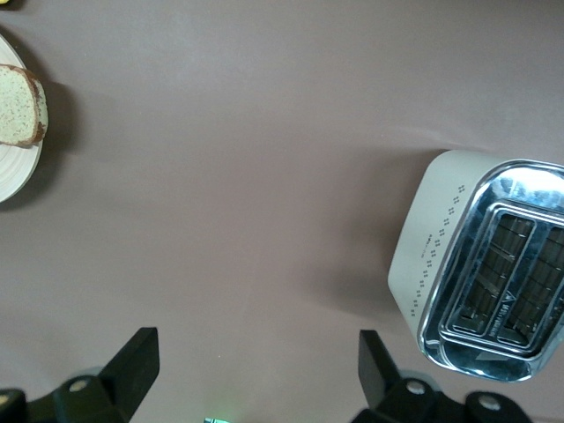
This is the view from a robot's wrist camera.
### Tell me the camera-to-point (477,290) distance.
around 39.0 cm

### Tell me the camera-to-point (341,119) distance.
around 50.0 cm

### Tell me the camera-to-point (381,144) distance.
around 50.6 cm

